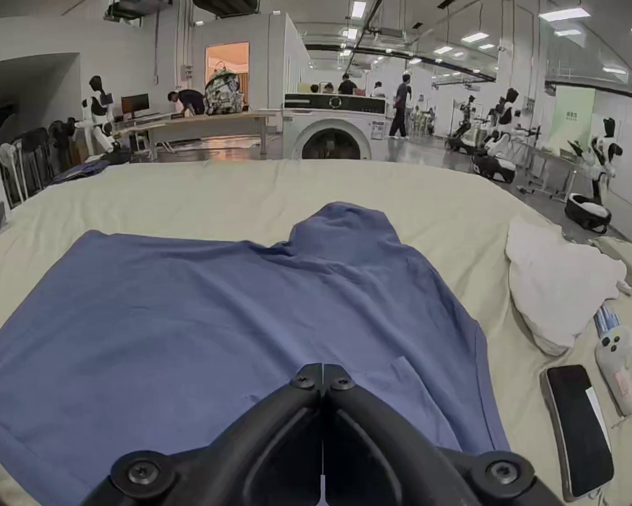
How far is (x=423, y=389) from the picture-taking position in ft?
0.698

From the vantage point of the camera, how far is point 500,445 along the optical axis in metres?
0.149

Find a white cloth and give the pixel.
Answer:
(558, 282)

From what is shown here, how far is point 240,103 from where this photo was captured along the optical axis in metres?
1.297

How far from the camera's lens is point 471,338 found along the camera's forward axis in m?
0.251

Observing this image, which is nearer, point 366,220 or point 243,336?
point 243,336

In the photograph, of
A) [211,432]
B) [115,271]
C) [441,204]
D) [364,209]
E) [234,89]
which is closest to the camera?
[211,432]

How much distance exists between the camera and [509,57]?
3768mm

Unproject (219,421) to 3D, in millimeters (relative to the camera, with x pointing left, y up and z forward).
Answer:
(86, -148, 188)

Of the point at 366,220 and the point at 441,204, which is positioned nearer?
the point at 366,220

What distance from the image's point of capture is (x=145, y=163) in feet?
3.192

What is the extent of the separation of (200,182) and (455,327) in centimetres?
71.6

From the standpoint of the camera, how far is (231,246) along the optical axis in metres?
0.399

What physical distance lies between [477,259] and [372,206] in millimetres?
257

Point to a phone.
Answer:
(577, 429)

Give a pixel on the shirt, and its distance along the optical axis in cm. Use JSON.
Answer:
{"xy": [191, 329], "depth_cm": 27.3}

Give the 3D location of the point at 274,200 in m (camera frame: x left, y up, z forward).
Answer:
(0.094, 0.118, 0.575)

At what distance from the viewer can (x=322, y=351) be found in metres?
0.259

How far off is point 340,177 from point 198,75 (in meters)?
6.638

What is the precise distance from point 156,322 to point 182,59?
682.1 centimetres
